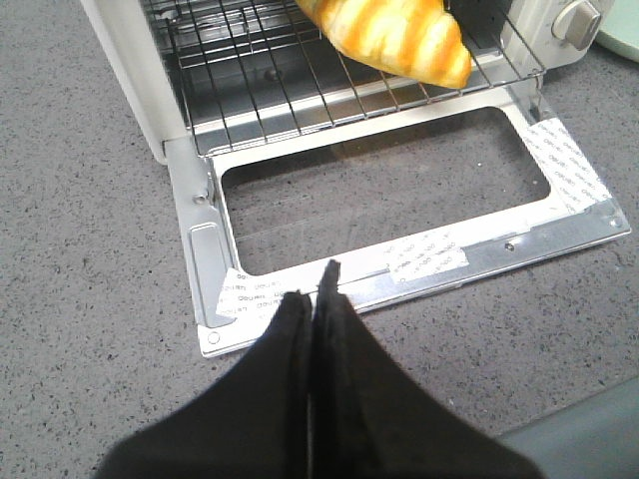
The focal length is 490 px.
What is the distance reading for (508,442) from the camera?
0.286m

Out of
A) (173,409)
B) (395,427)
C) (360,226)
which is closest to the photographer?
(395,427)

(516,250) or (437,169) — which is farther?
(437,169)

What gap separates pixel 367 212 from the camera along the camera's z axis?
0.373m

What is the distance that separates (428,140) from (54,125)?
1.048 feet

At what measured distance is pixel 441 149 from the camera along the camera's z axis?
403 mm

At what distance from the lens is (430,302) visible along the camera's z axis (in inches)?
13.15

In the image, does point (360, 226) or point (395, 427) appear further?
point (360, 226)

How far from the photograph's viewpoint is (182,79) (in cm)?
37.4

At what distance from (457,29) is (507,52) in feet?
0.322

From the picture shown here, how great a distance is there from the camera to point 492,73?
39.2 cm

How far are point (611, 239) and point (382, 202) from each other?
15.4cm

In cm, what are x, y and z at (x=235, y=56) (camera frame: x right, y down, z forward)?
(-7.0, -13.3, 40.7)

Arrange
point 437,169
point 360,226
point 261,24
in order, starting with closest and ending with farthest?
1. point 360,226
2. point 437,169
3. point 261,24

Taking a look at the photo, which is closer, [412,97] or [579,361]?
[579,361]

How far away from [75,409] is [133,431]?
0.131 ft

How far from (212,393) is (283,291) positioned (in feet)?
0.754

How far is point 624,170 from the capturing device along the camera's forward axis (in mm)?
390

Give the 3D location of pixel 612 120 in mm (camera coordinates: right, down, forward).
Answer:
(247, -82, 417)

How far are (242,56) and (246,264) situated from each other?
0.581 ft

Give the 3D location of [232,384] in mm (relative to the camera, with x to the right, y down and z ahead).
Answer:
(-14, 26, 76)

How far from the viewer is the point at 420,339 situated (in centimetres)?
32.1

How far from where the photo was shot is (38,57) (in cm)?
47.1
